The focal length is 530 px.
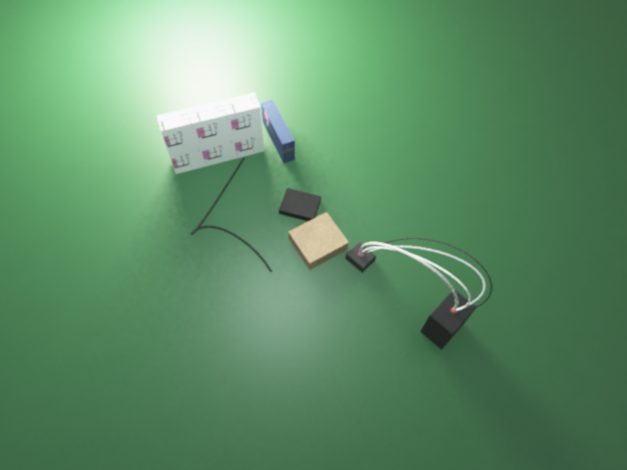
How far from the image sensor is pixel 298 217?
1.508 meters

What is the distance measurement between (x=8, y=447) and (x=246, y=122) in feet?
3.250

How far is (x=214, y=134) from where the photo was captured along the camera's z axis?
149.5cm

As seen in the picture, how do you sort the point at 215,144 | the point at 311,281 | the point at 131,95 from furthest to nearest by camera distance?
1. the point at 131,95
2. the point at 215,144
3. the point at 311,281

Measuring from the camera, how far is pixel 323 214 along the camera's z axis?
147.2 cm

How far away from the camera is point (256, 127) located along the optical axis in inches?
60.21

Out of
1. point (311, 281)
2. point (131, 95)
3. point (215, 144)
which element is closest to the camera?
point (311, 281)

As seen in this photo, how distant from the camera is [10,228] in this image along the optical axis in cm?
148.2

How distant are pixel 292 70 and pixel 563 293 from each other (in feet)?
3.609

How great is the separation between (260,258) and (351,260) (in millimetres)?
248

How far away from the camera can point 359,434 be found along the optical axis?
1.230 meters

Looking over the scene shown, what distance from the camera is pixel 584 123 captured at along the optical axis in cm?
171.0

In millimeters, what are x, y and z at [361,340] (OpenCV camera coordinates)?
(123, 267, 1341)

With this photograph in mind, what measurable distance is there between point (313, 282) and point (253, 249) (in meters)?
0.191

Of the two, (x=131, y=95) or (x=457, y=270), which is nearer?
(x=457, y=270)

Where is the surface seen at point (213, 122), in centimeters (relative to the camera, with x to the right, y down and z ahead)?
(-27.6, -30.8, 145.4)

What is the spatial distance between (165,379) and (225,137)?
682 millimetres

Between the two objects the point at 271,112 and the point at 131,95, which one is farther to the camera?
the point at 131,95

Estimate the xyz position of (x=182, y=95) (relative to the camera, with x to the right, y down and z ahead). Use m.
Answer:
(-0.430, -0.459, 1.740)

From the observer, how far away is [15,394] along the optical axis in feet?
4.136

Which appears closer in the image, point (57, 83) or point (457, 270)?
point (457, 270)

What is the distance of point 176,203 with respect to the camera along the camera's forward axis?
1.534m

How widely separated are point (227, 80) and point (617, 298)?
4.412 feet
